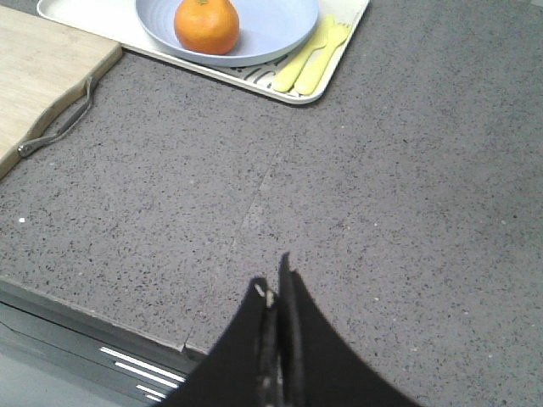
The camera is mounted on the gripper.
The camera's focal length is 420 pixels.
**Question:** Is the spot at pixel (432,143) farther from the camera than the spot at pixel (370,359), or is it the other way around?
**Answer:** the spot at pixel (432,143)

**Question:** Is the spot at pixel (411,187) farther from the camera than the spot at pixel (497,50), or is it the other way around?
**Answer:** the spot at pixel (497,50)

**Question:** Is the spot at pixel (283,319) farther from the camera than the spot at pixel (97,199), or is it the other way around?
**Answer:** the spot at pixel (97,199)

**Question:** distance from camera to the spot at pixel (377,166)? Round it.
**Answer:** 42 centimeters

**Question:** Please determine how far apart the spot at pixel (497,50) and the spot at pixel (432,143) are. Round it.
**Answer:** 21 centimeters

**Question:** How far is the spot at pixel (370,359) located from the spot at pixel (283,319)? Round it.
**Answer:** 25 centimeters

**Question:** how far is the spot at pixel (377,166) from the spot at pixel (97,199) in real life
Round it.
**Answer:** 27 centimeters

